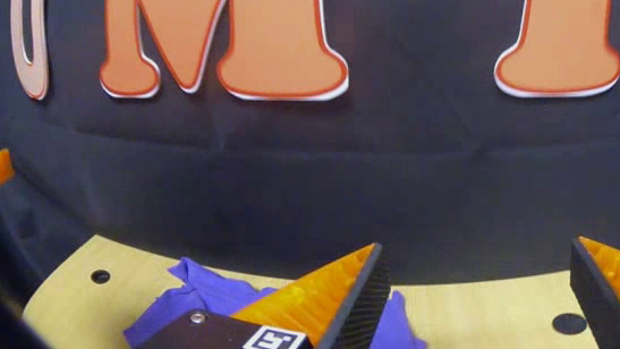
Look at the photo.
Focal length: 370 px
Query: does point (587, 186) sit closer to the lens than point (604, 48) does
Result: No
Query: Please give distance of point (379, 88) from point (604, 48). Report lengths in centimetres. Tell me briefly.
Result: The distance is about 10.7cm.
Query: Camera distance of point (286, 322) in centimetres? Tell me briefly.
Result: About 10.6cm from the camera.
Query: what is distance between point (255, 73) and point (286, 322)
Report lengths in centimetres. Tell me briefly.
Result: Roughly 11.8cm.
